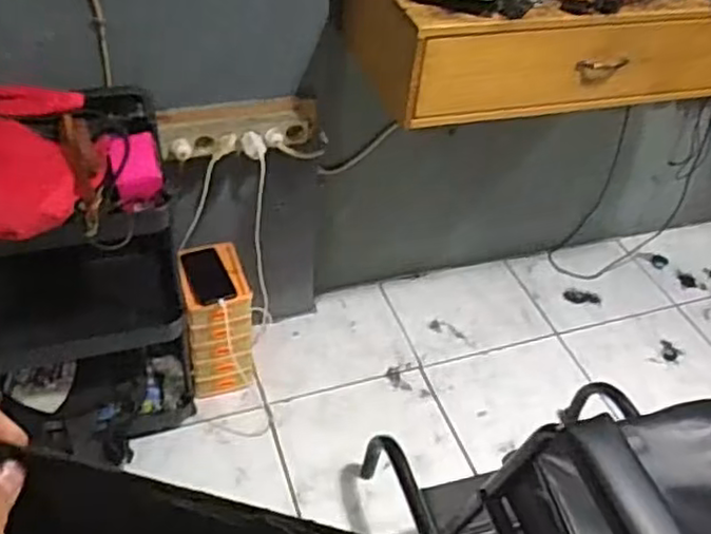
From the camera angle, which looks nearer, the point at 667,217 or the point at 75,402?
the point at 75,402

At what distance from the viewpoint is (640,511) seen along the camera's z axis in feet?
2.246

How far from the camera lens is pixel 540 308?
1.939 metres

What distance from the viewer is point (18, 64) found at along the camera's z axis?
1.155 metres

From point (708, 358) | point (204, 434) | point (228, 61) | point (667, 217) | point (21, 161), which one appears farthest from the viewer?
point (667, 217)

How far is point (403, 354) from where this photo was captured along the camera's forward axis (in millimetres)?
1769

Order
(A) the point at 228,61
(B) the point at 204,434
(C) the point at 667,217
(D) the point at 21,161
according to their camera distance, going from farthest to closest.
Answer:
1. (C) the point at 667,217
2. (B) the point at 204,434
3. (A) the point at 228,61
4. (D) the point at 21,161

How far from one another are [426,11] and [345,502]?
3.196 ft

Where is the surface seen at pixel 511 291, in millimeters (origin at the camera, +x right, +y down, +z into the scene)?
(426, 67, 1946)

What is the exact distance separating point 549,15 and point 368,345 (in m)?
0.933

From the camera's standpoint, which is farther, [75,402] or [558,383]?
[558,383]

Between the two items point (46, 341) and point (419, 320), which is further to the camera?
point (419, 320)

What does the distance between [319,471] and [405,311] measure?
51.0cm

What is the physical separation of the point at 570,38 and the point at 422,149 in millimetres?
513

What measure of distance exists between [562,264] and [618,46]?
92.3cm

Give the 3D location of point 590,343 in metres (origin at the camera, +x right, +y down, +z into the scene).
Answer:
(0.623, 0.202, 1.886)

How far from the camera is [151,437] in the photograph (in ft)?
5.021

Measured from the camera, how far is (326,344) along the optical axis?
1782mm

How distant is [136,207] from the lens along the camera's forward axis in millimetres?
1156

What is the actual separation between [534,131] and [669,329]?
63.9 cm

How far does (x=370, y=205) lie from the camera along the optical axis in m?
1.705

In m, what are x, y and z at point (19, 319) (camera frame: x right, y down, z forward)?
(-0.655, 0.101, 1.410)

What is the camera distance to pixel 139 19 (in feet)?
4.236
